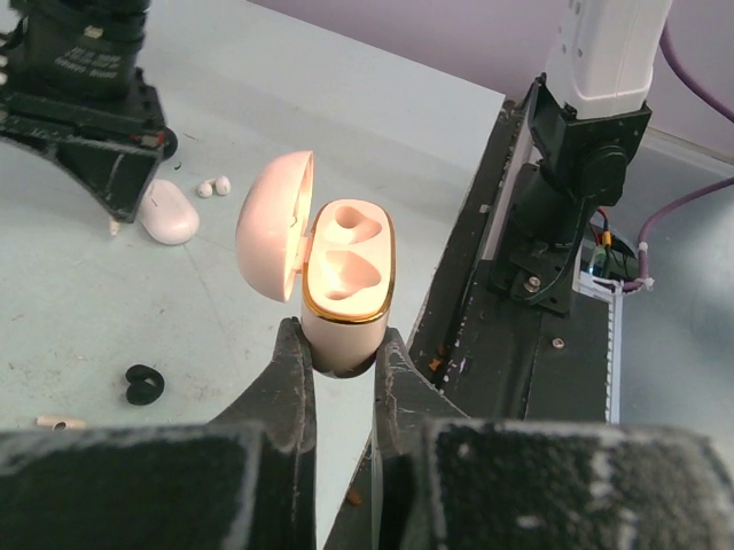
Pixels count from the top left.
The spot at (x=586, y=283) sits 44.3 centimetres from the camera.
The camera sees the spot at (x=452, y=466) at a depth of 3.3 centimetres.
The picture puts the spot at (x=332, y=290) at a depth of 11.9 centimetres.
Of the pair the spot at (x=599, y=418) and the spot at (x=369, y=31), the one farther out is the spot at (x=369, y=31).
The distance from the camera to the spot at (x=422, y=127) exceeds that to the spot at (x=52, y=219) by 19.1 centimetres.
